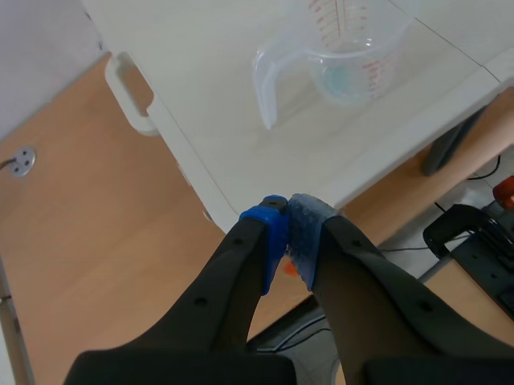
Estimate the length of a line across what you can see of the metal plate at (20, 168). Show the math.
Actual span ≈ 7.3 cm
Opposite edges: (14, 175), (32, 148)
Span in pixels = √((32 - 14)² + (175 - 148)²) = 32 px
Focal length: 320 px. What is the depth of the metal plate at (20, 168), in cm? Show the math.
Distance = focal length × actual span / span in pixels = 320 × 7.3 / 32 = 73.0 cm
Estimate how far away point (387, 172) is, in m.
0.29
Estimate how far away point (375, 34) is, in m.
0.30
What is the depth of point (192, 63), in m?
0.36
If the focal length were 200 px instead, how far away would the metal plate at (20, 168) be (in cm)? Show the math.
Distance = focal length × actual span / span in pixels = 200 × 7.3 / 32 = 45.6 cm
